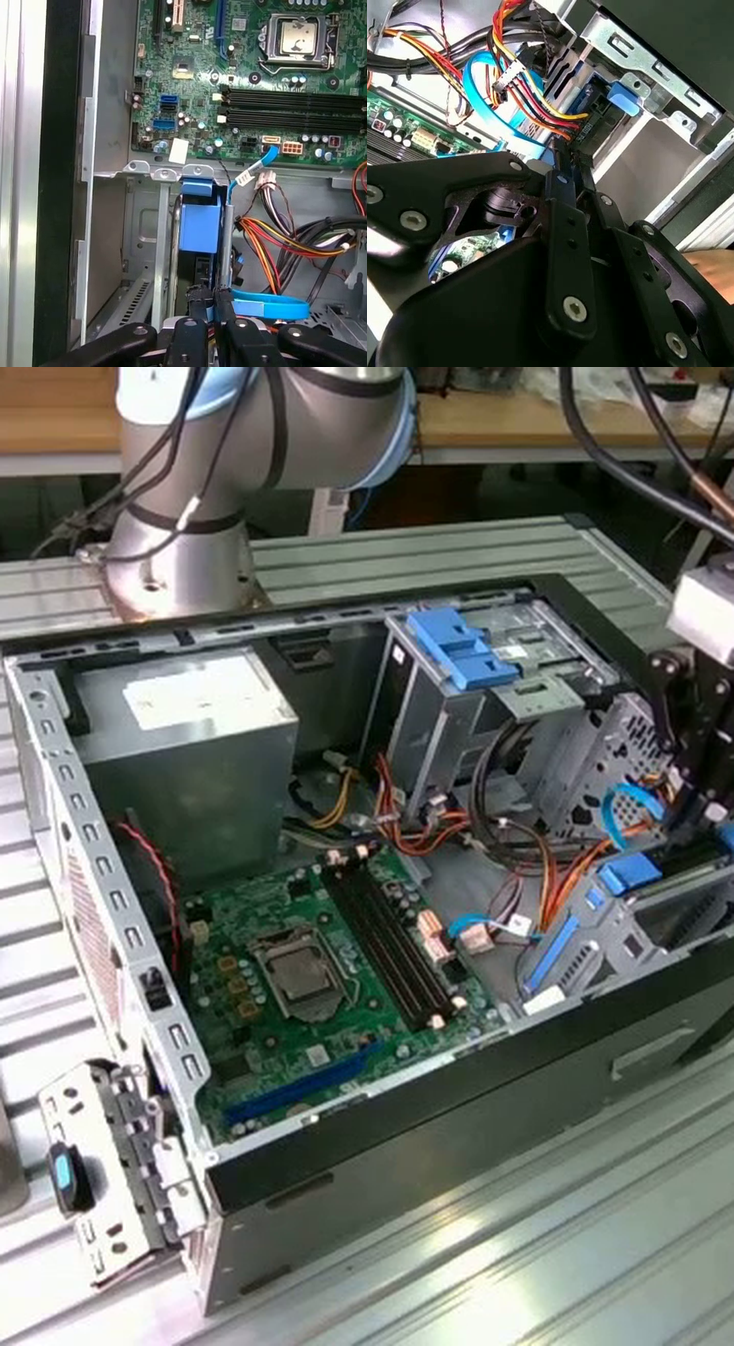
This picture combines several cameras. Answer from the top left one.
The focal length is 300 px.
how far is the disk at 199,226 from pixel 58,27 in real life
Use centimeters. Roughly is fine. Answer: 13 cm
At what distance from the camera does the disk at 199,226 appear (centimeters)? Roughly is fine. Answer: 17 cm
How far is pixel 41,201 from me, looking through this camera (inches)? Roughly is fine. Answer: 6 in
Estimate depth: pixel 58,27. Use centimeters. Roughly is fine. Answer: 15 cm
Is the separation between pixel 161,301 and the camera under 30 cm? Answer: yes
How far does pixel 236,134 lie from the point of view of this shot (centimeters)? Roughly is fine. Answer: 30 cm
